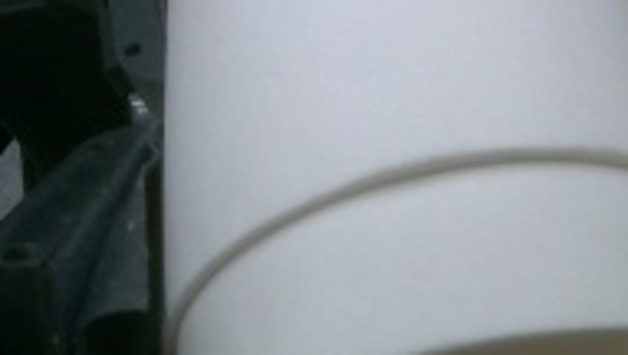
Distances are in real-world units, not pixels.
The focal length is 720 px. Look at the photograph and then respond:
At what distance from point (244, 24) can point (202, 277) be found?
0.085 ft

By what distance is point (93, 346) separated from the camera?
0.071 meters

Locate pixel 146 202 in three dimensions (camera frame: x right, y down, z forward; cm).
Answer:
(-1.9, 0.3, 8.2)

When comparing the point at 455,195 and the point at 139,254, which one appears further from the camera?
the point at 139,254

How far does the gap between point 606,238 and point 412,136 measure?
1.6cm

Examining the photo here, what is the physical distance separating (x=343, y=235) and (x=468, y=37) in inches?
0.85

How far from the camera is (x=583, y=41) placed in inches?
2.53

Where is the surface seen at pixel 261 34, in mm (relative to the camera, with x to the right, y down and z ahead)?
(-5, -14, 70)

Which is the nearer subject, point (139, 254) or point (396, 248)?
point (396, 248)

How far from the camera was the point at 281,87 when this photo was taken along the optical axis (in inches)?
2.55

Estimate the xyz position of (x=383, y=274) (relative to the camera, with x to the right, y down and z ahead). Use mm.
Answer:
(5, 7, 52)

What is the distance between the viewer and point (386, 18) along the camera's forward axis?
6.4 centimetres

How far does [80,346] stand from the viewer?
0.070 meters

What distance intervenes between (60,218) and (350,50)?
0.034 m

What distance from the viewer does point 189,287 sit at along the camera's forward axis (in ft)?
0.208

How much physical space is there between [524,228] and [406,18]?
2.3cm

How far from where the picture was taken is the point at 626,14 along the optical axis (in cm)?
7.1

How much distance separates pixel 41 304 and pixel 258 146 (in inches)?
0.96

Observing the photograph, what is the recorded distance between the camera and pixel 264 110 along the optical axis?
0.065 meters

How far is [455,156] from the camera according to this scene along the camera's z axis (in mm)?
55
